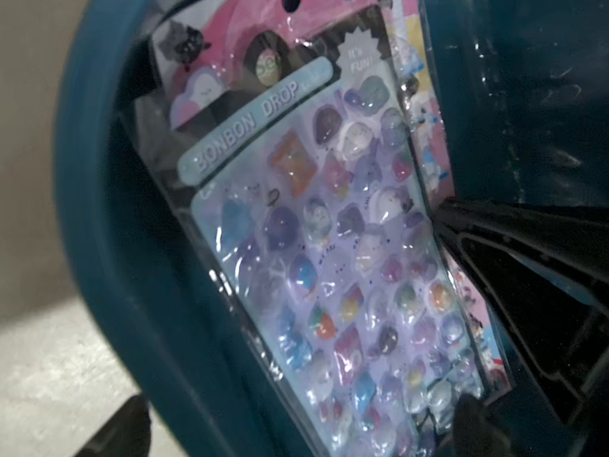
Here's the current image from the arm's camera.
(1) Can you tell how far pixel column 503, row 379 is from the camera (cm)? A rough figure will do.
Solution: Roughly 20 cm.
(2) Can you tell how far the pink sheet near column 309, row 1 is from the camera (cm)? A rough figure will do.
Solution: Roughly 11 cm.
(3) Can you tell how far pixel column 407, row 128 is from the camera (cm)? A rough figure will do.
Solution: Roughly 14 cm.
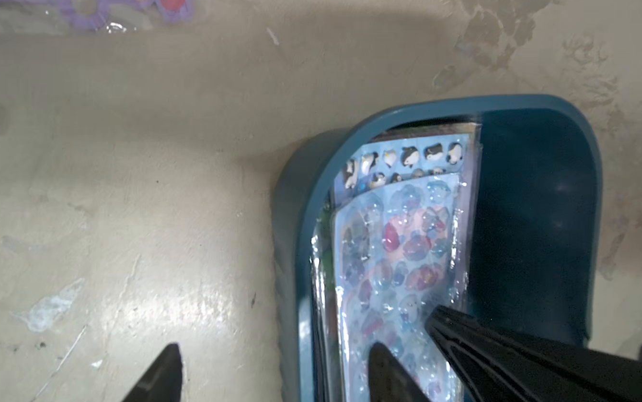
(4) Can you tell how far pixel column 189, row 357 is from the camera (cm)? A rough figure will do.
Solution: Roughly 17 cm.
(5) Can you tell how far pixel column 92, row 221 is from the camera (cm)? A rough figure will do.
Solution: Roughly 14 cm.
(6) Can you tell how far pixel column 546, row 33 is from the camera (cm)? A rough figure will do.
Solution: Roughly 24 cm.
